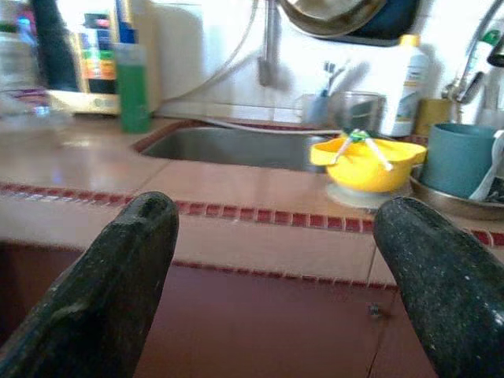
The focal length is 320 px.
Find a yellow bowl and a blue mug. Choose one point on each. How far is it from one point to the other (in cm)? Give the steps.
Yellow bowl: pixel (365, 162), depth ≈ 35.5 cm
Blue mug: pixel (461, 157), depth ≈ 35.4 cm
Gap across the image ≈ 10.8 cm
Depth gap = 35.5 - 35.4 = 0.1 cm
Total distance = sqrt(gap across the image^2 + depth gap^2) = sqrt(10.8^2 + 0.1^2) = 10.8 cm
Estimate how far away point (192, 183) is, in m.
0.426
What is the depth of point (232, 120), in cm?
84.3
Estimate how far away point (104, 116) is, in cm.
75.7
